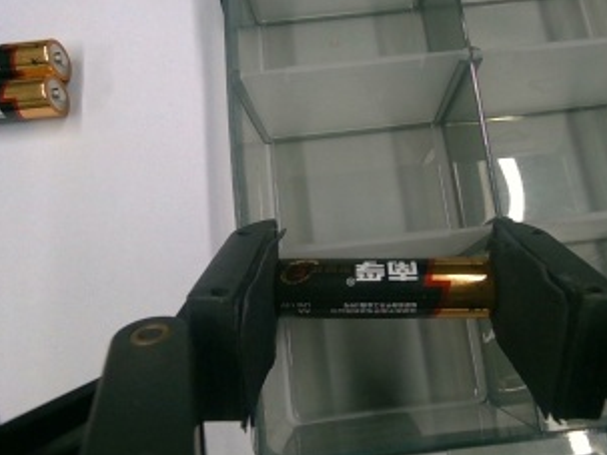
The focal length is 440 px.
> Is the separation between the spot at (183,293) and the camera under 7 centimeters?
no
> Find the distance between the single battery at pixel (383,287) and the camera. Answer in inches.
3.3 inches or so.
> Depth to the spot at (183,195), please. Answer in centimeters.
Looks like 15.9 centimeters.
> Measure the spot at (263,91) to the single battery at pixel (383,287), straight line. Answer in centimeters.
I'd say 7.1 centimeters.
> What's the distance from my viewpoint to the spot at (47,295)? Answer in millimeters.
About 156 millimeters.
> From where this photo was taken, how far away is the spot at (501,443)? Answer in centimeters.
Around 9.3 centimeters.
